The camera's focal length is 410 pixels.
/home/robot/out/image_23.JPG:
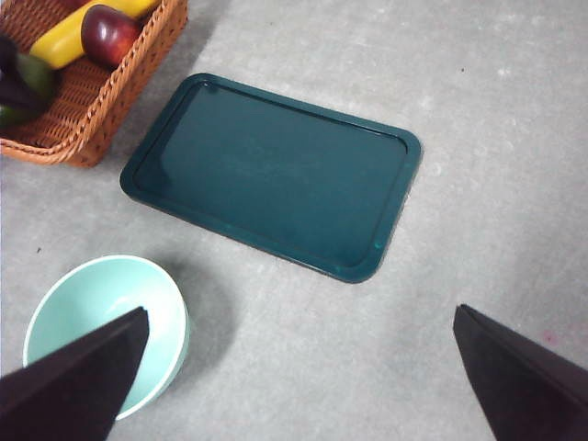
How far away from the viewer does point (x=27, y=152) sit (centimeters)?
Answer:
37.1 centimetres.
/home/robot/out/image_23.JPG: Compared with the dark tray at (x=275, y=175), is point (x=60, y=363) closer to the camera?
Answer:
Yes.
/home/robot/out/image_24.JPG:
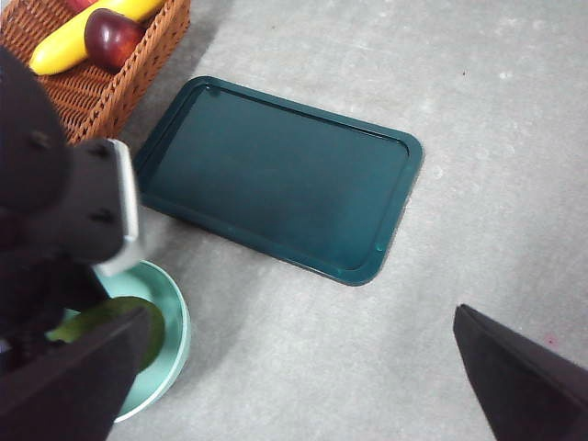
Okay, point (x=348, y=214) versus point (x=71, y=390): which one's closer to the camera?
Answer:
Point (x=71, y=390).
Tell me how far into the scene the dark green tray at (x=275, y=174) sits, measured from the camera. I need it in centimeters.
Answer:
41.1 centimetres.
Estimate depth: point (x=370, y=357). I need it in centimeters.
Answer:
33.3 centimetres.
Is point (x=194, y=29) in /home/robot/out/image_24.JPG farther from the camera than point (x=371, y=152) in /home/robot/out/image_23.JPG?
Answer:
Yes.
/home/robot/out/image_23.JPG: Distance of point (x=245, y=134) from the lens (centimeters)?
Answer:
43.3 centimetres.
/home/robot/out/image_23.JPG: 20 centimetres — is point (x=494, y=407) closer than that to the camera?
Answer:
Yes.
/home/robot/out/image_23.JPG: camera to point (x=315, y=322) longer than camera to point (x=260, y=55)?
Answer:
No.
